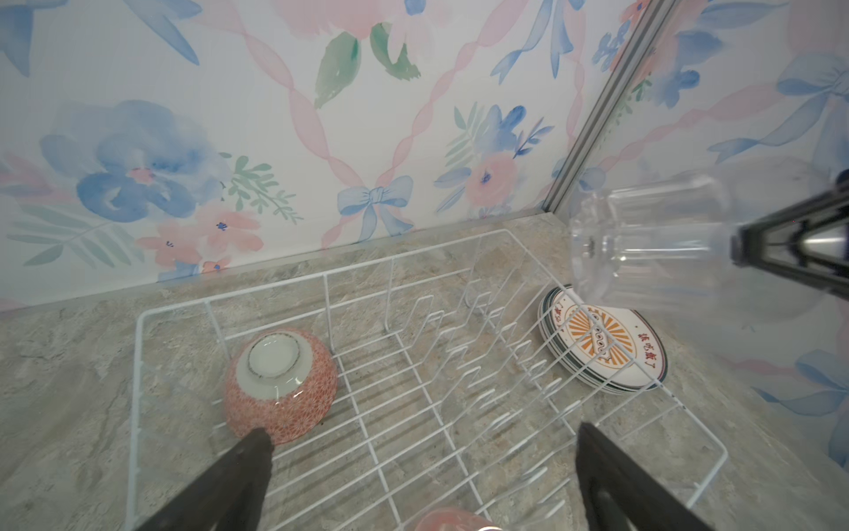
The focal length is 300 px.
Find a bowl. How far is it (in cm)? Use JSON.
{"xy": [281, 373], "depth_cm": 28.2}
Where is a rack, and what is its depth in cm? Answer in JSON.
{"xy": [449, 425], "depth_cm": 36.4}
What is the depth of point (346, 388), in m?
0.367
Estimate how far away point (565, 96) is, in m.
0.598
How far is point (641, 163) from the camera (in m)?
0.620
